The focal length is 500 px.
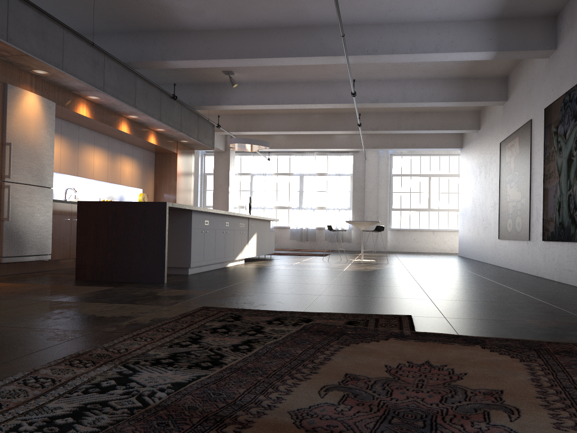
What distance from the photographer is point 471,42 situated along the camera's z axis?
25.2 ft

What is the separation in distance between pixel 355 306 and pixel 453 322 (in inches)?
37.3

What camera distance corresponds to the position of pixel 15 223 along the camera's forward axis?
21.2 feet

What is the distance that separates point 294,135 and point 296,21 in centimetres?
898

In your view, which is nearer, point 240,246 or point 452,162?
point 240,246

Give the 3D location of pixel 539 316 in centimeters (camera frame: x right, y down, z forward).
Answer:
(183, 71, 398)

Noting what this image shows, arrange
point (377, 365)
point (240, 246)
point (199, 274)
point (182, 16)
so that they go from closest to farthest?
point (377, 365) < point (199, 274) < point (182, 16) < point (240, 246)

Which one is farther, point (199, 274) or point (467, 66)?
point (467, 66)

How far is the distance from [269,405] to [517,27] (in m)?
7.66

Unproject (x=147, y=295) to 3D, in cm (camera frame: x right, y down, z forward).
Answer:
(-154, 65, 474)

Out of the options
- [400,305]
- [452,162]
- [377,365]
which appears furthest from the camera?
[452,162]

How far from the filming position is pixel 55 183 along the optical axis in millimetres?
8542

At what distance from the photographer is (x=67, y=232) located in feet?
25.0

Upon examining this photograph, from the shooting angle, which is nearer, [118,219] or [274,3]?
[118,219]

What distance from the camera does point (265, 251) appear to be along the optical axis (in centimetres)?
1161

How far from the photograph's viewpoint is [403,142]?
644 inches

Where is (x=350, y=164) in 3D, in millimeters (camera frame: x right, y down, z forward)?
(1575, -2458, 19454)

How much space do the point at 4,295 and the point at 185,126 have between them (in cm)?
692

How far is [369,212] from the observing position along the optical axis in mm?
19075

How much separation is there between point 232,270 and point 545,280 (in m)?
4.80

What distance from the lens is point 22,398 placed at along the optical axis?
176 cm

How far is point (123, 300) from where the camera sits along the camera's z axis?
4.40 metres

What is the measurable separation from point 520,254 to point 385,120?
586 cm
